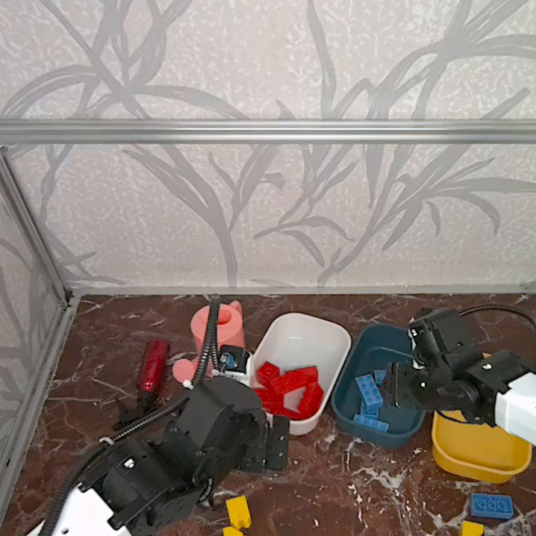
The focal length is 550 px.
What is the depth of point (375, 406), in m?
1.000
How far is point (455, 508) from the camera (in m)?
0.916
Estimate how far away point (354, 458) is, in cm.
97.3
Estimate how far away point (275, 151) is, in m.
1.017
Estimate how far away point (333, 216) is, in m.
1.127
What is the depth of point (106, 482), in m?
0.483
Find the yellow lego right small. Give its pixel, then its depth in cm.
(471, 531), 86.4 cm
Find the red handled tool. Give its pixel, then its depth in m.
(153, 363), 1.063 m
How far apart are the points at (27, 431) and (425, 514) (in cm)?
74.0
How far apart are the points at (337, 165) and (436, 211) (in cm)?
23.3
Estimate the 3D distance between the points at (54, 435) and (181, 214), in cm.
48.9
